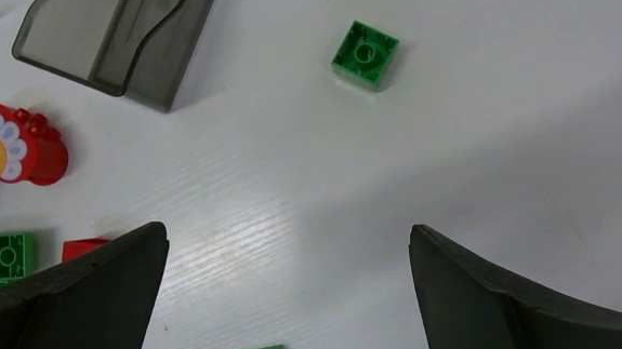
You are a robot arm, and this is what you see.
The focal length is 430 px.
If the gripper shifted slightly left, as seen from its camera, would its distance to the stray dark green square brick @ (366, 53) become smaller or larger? Larger.
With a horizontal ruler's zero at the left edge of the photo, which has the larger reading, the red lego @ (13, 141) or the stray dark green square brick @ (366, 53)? The stray dark green square brick.
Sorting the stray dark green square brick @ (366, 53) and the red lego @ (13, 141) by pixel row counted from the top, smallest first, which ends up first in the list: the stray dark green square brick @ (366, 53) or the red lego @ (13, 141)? The stray dark green square brick.
